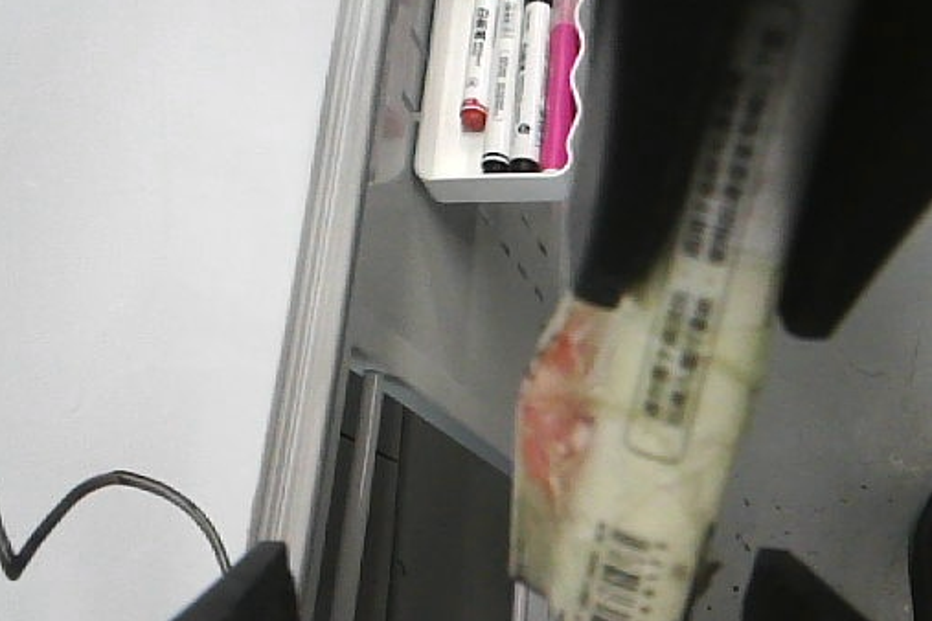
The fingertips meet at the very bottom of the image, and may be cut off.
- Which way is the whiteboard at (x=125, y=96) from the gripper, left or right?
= left
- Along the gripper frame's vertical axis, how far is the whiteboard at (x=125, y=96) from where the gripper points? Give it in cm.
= up: 4.8
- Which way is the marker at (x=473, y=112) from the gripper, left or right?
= left
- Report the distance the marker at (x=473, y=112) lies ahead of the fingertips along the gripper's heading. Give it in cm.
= 40.3
